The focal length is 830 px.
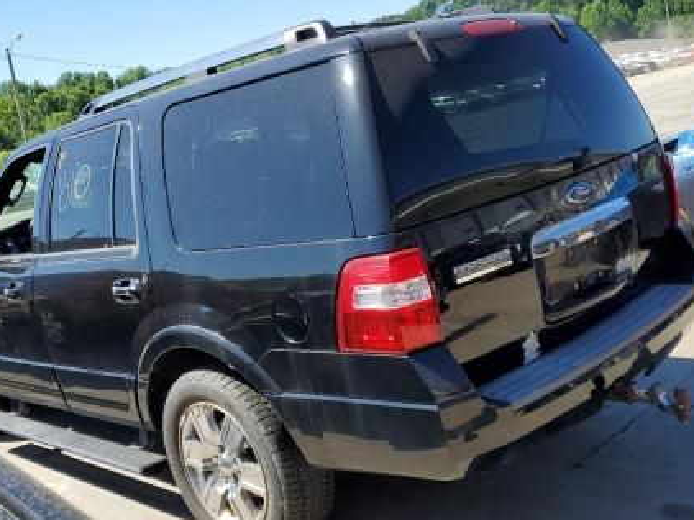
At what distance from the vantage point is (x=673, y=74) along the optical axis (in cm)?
4547

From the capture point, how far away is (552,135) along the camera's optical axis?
10.7ft

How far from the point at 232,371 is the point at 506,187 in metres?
1.29

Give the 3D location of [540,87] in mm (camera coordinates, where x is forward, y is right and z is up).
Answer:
(3350, 761, 678)

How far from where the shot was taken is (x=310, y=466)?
3213mm

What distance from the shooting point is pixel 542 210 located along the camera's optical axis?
3.08 m

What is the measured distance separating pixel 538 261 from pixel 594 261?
0.36m

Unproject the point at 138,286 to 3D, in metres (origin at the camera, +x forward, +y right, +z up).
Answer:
(3.59, -0.91, -0.11)

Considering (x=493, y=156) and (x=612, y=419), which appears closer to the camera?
(x=493, y=156)

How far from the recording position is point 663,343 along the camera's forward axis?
11.5 feet

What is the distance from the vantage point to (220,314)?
3205mm

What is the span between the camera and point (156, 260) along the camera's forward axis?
350cm

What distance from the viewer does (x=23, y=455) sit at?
17.4 ft

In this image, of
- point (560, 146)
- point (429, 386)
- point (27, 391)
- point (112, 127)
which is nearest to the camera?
point (429, 386)

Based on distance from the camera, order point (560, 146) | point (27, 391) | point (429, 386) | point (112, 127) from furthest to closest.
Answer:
point (27, 391) > point (112, 127) > point (560, 146) > point (429, 386)

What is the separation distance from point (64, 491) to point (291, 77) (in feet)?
9.29

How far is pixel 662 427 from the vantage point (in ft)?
13.7

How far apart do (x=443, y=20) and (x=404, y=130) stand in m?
0.71

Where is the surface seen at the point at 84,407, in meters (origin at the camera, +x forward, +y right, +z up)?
(4.27, -1.38, -0.78)

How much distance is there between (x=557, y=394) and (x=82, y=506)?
268 centimetres

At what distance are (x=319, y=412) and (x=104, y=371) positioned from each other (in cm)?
148

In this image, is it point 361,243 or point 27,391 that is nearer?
point 361,243

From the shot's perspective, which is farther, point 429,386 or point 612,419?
point 612,419
